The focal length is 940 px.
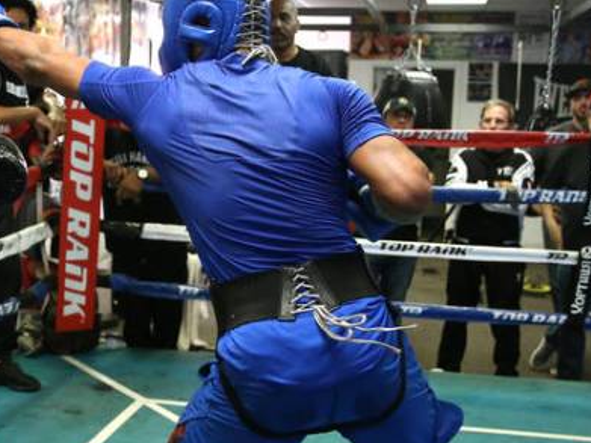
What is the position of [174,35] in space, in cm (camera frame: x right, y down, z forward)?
(-25, -38, 191)

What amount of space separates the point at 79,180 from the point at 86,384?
0.97 metres

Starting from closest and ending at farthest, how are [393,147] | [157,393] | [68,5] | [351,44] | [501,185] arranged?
[393,147] → [157,393] → [501,185] → [68,5] → [351,44]

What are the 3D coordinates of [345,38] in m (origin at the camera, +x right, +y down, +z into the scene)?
(0.75, -2.92, 15.63)

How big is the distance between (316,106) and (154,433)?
210 centimetres

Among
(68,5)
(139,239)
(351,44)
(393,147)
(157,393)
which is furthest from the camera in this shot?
(351,44)

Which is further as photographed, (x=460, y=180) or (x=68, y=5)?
(x=68, y=5)

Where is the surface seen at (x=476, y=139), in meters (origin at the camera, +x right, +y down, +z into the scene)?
(0.75, -0.34, 4.19)

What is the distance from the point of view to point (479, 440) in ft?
12.2

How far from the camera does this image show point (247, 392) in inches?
67.5

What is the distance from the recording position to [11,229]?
13.1ft

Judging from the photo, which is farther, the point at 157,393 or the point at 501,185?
the point at 501,185

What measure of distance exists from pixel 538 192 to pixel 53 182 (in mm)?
2244

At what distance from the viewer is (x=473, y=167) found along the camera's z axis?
18.8 feet

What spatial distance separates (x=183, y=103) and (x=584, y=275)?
2.98m

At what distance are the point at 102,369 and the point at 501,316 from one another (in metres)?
1.84

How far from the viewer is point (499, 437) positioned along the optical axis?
3.78 metres

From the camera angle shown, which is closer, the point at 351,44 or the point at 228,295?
the point at 228,295

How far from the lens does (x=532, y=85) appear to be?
48.0 feet

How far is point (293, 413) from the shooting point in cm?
173

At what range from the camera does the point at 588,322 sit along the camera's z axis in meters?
4.39

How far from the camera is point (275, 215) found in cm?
177

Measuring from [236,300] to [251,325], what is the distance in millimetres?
67
